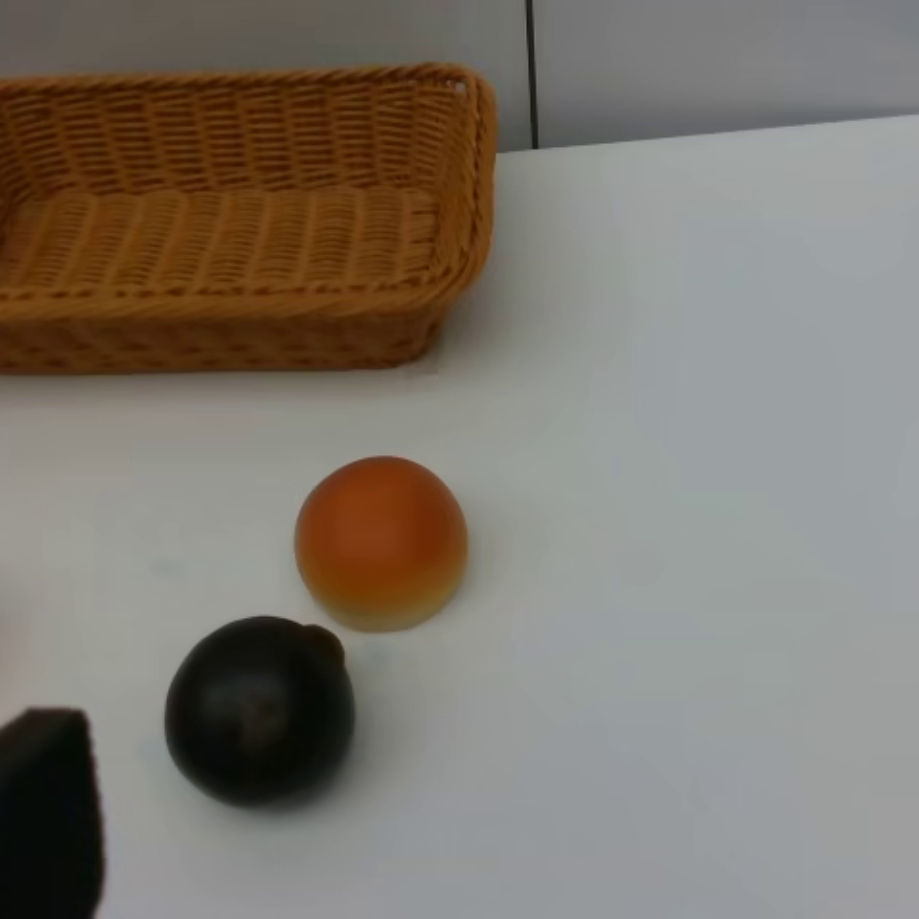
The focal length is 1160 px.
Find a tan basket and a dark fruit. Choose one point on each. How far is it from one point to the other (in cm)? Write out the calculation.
Tan basket: pixel (200, 221), depth ≈ 65.1 cm
Dark fruit: pixel (259, 718), depth ≈ 37.0 cm
Gap across the image ≈ 23.4 cm
Depth gap = 65.1 - 37.0 = 28.1 cm
Distance = sqrt(gap across the image^2 + depth gap^2) = sqrt(23.4^2 + 28.1^2) = 36.6 cm
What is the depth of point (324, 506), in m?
0.438
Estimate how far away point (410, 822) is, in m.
0.400
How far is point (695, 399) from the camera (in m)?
0.529
